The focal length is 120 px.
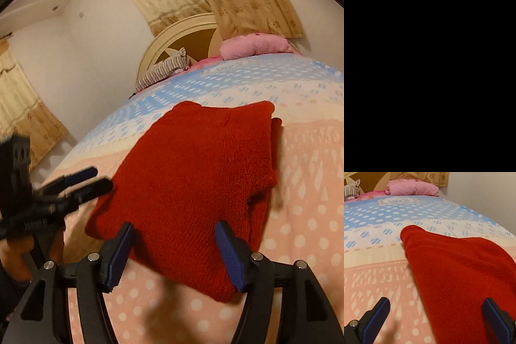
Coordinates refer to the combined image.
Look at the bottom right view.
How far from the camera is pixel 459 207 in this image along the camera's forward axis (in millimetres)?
827

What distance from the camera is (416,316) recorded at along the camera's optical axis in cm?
15.3

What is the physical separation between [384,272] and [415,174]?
1637 mm

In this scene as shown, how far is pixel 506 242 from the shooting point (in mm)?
417

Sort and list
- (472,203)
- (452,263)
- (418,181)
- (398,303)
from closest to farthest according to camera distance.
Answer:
1. (398,303)
2. (452,263)
3. (418,181)
4. (472,203)

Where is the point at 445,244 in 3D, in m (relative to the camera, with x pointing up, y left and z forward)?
(0.028, -0.033, 0.241)

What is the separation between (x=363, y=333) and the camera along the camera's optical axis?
5.7cm

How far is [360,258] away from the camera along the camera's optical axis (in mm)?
245

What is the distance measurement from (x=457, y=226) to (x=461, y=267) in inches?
12.07

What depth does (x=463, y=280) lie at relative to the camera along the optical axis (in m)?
0.158

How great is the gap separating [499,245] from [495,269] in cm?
24.5

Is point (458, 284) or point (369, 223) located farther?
point (369, 223)

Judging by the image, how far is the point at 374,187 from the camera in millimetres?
1277

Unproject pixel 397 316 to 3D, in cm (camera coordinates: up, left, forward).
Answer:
(-8.2, 4.6, 14.9)

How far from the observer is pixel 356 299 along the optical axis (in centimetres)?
15.9

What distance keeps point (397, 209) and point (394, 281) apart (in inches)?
20.48
